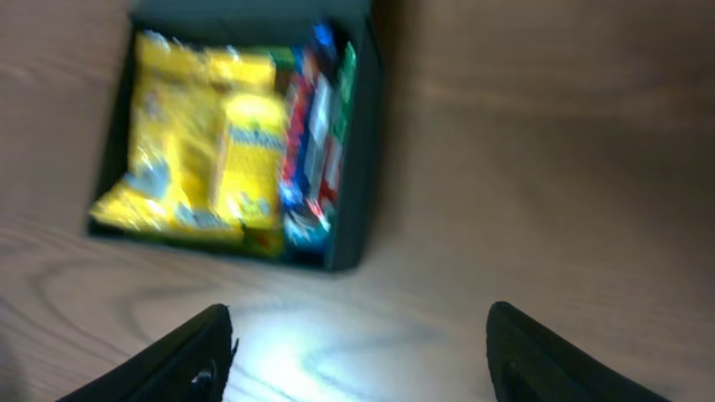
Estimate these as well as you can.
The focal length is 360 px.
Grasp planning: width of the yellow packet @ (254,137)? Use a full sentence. To fit around the yellow packet @ (254,137), the fingers should spread 4.3 cm.
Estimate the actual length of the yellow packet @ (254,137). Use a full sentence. End to end, the yellow packet @ (254,137) spans about 9.2 cm.
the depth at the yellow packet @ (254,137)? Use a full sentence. In this image, the depth of the yellow packet @ (254,137) is roughly 24.9 cm.
